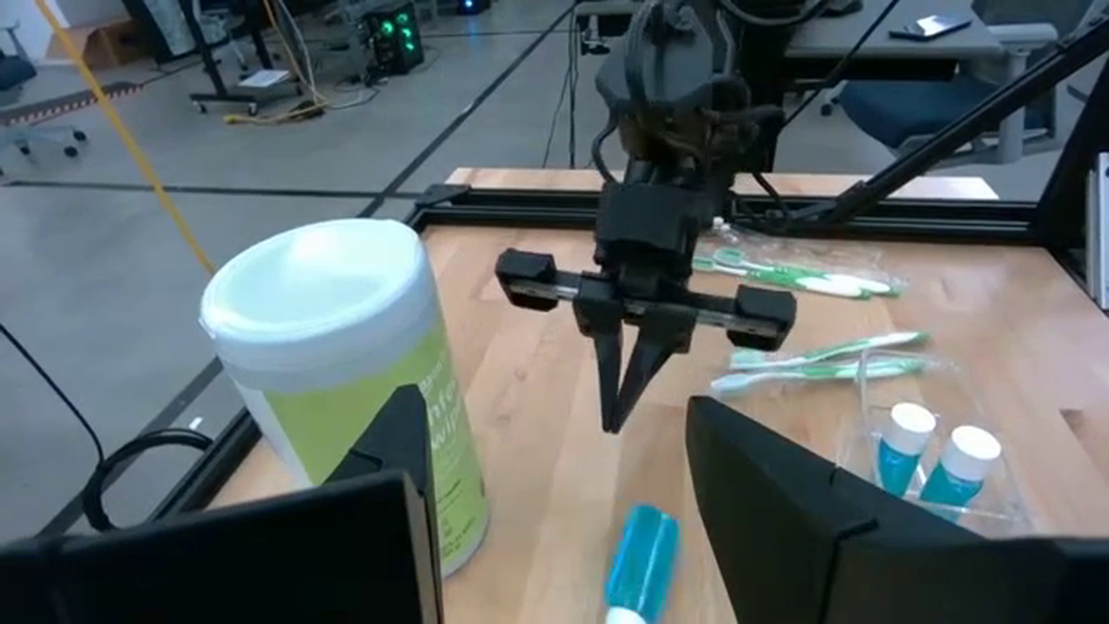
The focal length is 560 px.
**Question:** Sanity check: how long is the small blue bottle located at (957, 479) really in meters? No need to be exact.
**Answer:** 0.05 m

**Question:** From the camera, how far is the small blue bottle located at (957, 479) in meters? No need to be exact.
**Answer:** 0.30 m

